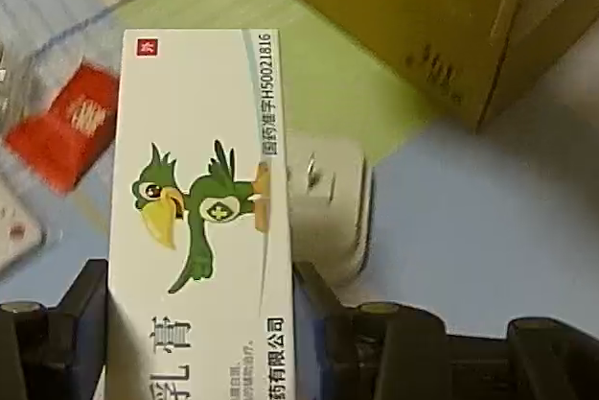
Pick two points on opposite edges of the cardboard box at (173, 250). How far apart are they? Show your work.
Real span ≈ 3.5 cm
Edges: (110, 250), (289, 250)
Span in pixels = 289 - 110 = 179 px
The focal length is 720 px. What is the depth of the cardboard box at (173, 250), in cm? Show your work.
Distance = focal length * real span / span in pixels = 720 * 3.5 / 179 = 14.1 cm
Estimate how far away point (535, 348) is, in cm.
8.6
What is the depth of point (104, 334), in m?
0.13
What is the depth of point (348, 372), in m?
0.10
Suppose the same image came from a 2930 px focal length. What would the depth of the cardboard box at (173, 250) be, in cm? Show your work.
Distance = focal length * real span / span in pixels = 2930 * 3.5 / 179 = 57.3 cm
